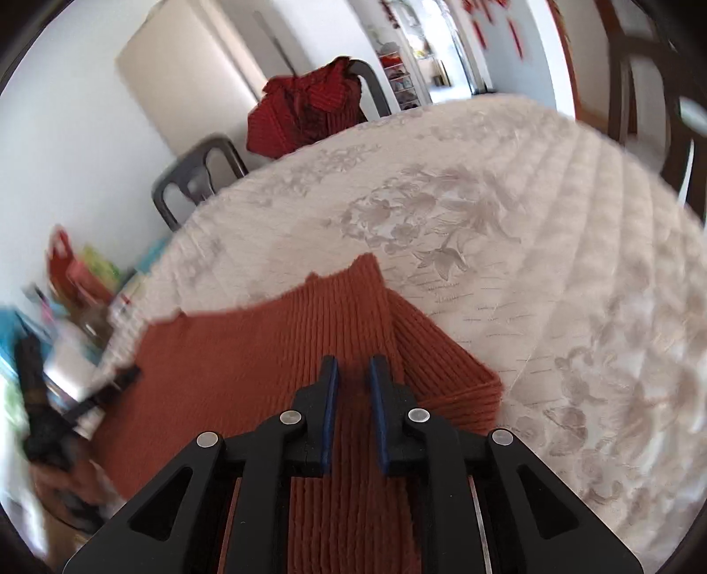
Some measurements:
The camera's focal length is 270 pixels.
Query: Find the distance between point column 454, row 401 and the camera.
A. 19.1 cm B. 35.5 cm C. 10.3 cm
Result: C
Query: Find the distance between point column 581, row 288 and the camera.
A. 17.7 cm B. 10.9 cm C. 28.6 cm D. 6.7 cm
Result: B
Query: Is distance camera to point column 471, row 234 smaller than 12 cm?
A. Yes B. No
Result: B
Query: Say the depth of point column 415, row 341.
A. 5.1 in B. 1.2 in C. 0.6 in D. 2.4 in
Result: A
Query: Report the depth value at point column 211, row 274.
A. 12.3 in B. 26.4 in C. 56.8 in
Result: A
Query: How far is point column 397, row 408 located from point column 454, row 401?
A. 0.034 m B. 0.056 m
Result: A
